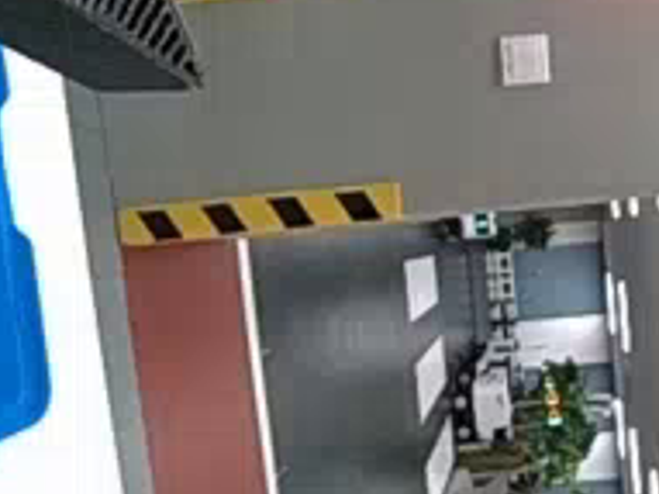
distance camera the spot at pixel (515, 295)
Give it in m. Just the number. 12.35
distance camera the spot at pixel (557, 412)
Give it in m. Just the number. 8.81
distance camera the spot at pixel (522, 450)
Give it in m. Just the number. 8.38
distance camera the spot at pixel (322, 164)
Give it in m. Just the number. 2.04
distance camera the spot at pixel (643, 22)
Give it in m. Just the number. 1.81
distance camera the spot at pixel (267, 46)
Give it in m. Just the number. 2.08
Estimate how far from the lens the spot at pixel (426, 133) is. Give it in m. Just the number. 1.96
